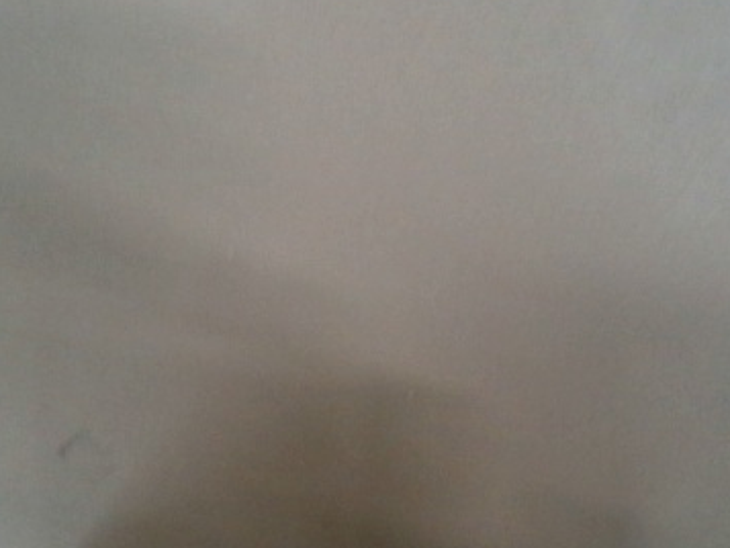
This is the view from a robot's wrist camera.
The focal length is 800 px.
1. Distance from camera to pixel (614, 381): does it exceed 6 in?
yes
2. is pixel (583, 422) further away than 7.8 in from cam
yes
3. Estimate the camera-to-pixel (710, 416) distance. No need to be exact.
approx. 13 in
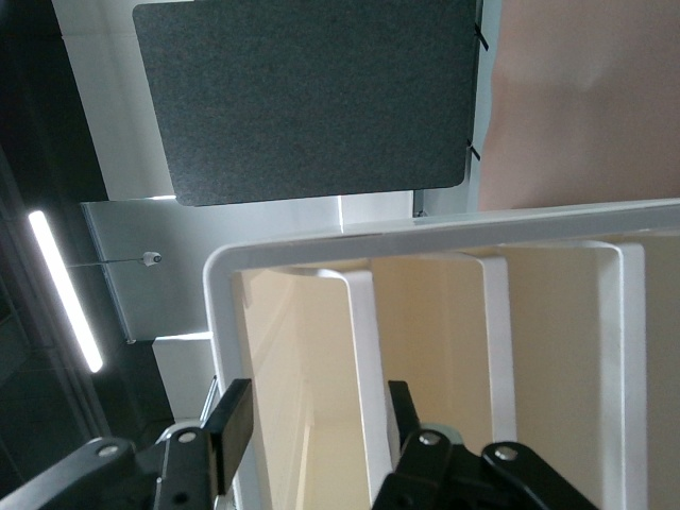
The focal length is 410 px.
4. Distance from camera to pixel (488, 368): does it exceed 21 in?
no
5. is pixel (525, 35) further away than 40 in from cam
no
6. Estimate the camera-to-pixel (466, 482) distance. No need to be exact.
approx. 4 in
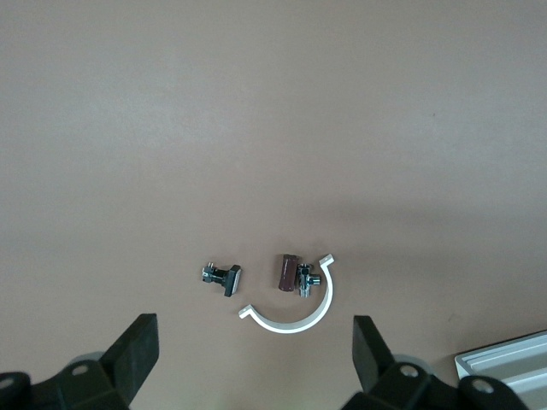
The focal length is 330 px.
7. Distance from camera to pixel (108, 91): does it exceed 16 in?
yes
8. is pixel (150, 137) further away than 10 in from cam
yes
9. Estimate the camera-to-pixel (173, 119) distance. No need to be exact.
approx. 22 in
